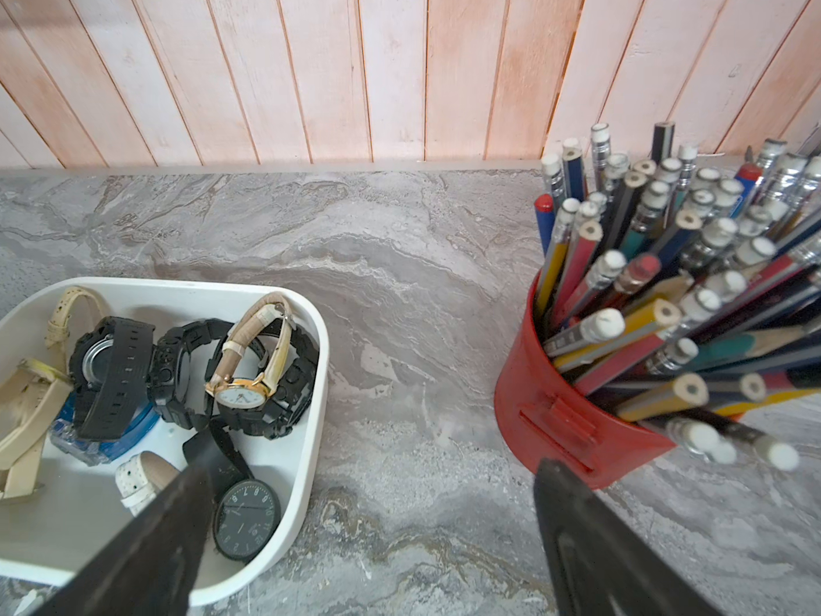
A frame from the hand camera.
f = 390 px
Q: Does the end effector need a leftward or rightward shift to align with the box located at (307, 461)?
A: Easy: left.
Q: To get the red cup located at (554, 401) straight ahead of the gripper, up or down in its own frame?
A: Move the gripper down.
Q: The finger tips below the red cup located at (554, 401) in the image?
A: Yep.
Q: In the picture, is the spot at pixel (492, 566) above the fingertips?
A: Nope.
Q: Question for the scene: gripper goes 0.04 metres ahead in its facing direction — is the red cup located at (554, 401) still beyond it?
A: Yep
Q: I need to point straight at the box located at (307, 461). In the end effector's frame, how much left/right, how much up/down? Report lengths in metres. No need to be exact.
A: Go 0.04 metres left and 0.09 metres down.
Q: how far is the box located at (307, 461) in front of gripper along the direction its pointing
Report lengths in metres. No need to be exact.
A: Still 0.08 metres.
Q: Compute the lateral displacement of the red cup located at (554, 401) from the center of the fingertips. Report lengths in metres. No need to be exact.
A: My estimate is 0.08 metres right.
